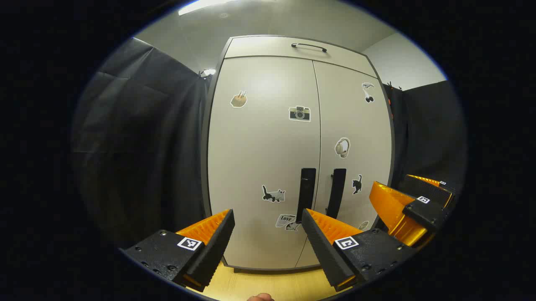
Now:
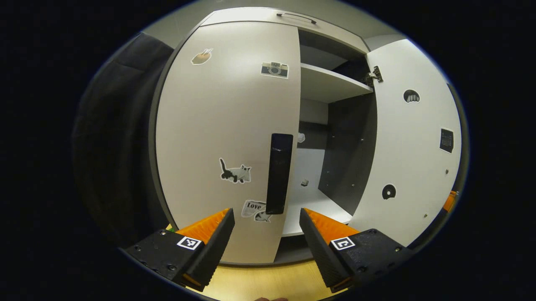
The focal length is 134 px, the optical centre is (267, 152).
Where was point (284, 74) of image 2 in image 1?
[307, 118]
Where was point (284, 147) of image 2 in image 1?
[309, 177]
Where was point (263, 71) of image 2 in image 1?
[291, 116]
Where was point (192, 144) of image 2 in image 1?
[240, 174]
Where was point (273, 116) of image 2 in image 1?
[301, 153]
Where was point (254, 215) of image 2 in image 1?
[285, 225]
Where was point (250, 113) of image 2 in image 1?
[284, 151]
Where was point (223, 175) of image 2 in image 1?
[264, 197]
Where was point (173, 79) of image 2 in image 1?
[216, 120]
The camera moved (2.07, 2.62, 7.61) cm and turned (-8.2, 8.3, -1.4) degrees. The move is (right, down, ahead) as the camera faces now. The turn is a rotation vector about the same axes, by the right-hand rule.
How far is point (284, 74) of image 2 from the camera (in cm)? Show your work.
Same point in image 1: (307, 118)
Lens distortion: too large to triangulate
Depth by eye ≈ 18.3 cm
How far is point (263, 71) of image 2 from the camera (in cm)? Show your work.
Same point in image 1: (291, 116)
Lens distortion: too large to triangulate
Depth by eye ≈ 17.7 cm
